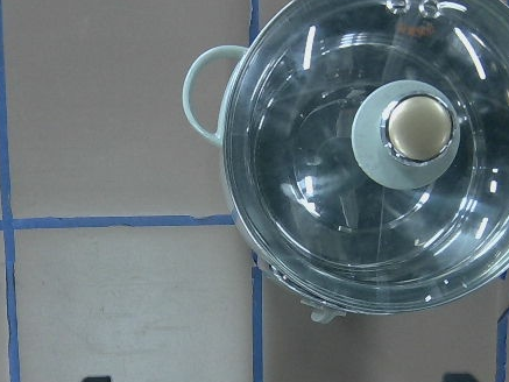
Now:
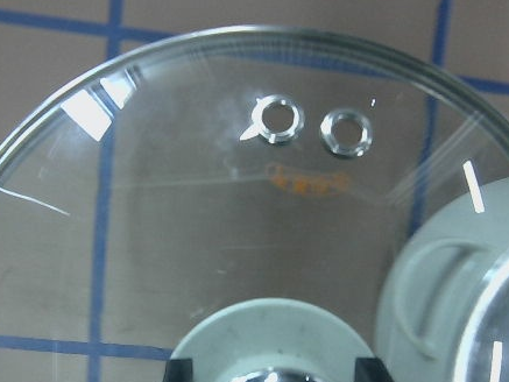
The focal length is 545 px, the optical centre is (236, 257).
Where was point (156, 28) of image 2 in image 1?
out of view
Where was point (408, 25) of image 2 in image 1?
out of view
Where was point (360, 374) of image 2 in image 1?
on the gripper
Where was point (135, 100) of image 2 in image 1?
out of view
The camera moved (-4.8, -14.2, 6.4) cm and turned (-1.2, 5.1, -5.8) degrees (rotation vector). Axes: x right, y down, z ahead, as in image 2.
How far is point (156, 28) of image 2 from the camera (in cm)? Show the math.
Match in image 1: out of view, so can't triangulate
Depth by eye: about 41.9 cm
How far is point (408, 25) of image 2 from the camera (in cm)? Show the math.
Match in image 1: out of view, so can't triangulate
Depth by eye: about 43.4 cm
